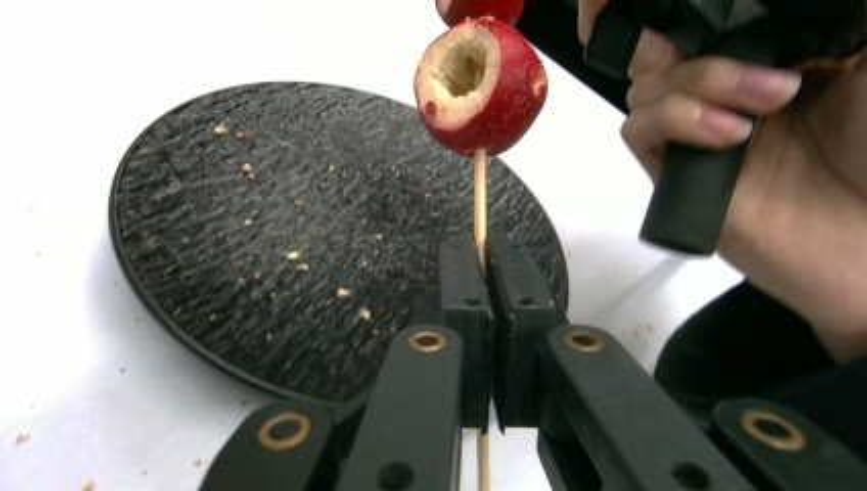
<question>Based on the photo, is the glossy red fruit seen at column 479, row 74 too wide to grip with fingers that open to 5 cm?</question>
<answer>no</answer>
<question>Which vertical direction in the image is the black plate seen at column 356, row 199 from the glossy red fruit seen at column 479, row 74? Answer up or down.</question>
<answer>down</answer>
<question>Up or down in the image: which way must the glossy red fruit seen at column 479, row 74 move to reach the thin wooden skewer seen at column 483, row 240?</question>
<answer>down</answer>
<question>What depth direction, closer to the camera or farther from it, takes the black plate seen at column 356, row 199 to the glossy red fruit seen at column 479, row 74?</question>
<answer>closer</answer>
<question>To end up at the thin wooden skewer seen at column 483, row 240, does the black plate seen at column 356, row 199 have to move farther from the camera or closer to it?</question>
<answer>closer</answer>
